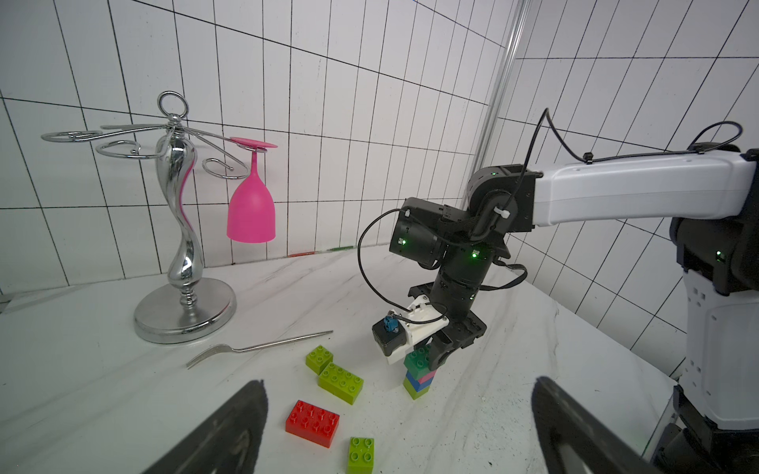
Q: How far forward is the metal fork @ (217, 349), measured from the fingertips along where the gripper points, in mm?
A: 240 mm
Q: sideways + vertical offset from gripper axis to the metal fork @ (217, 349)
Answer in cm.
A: left: 27.9 cm and down: 25.1 cm
